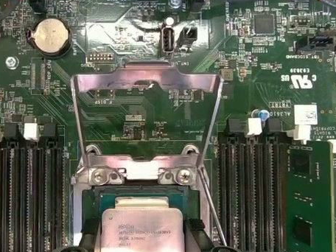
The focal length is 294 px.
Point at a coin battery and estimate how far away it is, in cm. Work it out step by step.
Location: (52, 36)
Edge pixels: (39, 21), (61, 55)
Size in pixels = sqrt((61 - 39)**2 + (55 - 21)**2) = 40 px
Physical size ~ 2.3 cm
Distance = focal length * physical size / size in pixels = 294 * 2.3 / 40 = 16.9 cm
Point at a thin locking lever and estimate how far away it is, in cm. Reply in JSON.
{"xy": [213, 211], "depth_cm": 16.1}
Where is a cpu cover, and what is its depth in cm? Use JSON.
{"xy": [145, 76], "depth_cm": 16.6}
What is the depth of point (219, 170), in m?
0.16
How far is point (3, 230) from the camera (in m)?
0.16
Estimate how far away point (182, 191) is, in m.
0.16
